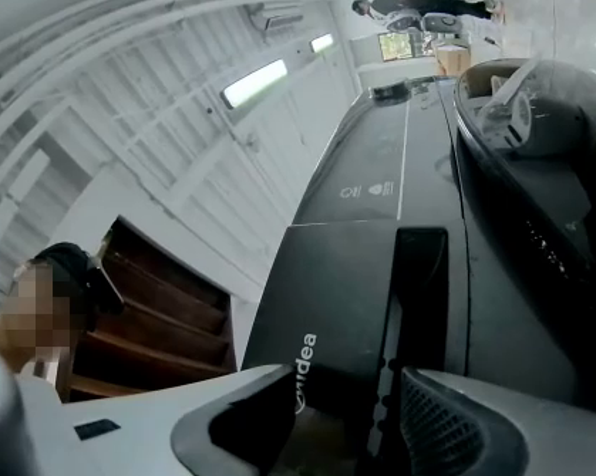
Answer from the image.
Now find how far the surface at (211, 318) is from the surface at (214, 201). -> 3.8 ft
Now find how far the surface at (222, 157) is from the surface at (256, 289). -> 4.7 ft
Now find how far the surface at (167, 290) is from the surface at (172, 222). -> 1.7 ft
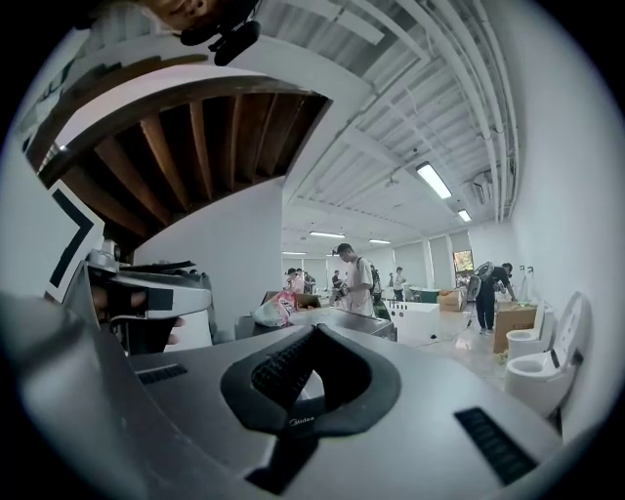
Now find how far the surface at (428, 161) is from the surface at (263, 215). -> 7.4 ft
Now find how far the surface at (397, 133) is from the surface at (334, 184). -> 4.4 ft
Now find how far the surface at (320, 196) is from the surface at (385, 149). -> 5.2 ft
